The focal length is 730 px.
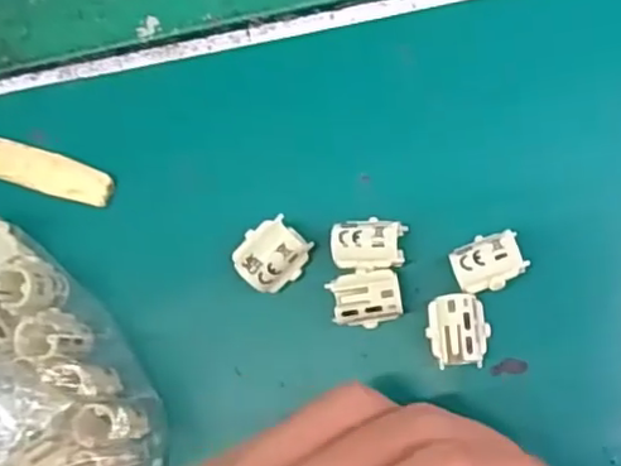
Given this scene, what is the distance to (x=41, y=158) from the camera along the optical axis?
0.278m

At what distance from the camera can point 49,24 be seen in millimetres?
290

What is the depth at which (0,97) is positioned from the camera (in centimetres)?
29.1

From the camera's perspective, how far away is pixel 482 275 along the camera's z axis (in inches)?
8.74

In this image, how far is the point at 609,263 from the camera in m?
0.226

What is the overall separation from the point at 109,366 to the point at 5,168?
0.254 feet

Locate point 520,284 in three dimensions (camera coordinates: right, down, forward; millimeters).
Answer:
(69, 17, 231)

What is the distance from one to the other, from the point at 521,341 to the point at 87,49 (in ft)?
0.593

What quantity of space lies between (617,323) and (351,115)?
11.4 cm

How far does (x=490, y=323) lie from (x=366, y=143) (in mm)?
75

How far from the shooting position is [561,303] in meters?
0.228

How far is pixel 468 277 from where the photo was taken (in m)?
0.223

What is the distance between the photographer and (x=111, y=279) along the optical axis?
26.8 cm

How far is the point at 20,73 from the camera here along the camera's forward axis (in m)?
0.291

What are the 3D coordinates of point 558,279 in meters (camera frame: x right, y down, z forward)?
(0.082, 0.015, 0.229)

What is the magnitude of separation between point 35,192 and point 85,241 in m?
0.025

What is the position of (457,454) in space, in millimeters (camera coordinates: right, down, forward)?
(36, 54, 171)

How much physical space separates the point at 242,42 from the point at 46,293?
10.7 cm
